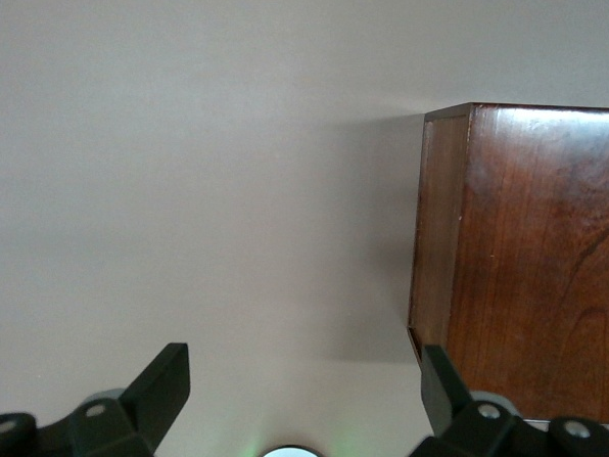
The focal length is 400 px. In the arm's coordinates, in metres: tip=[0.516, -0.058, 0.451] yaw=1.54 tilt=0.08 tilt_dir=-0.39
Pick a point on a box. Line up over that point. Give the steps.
Box: pixel (552, 263)
Spot straight below the gripper: (331, 209)
Error right in the image ~ 0.232 m
Error up in the image ~ -0.029 m
Image right, in the arm's axes = (cos(yaw), sin(yaw)) = (cos(1.54), sin(1.54)) = (0.031, 1.000)
Image up, in the arm's axes = (-sin(yaw), cos(yaw)) = (-1.000, 0.031)
Move = error right * image right + error up * image up = 0.232 * (0.031, 1.000) + (-0.029) * (-1.000, 0.031) = (0.036, 0.231) m
Target = tip + move = (0.516, -0.058) + (0.036, 0.231) = (0.552, 0.173) m
Length of the move = sqrt(0.036**2 + 0.231**2) = 0.234 m
Already lined up (within 0.02 m)? 0.234 >= 0.02, so no
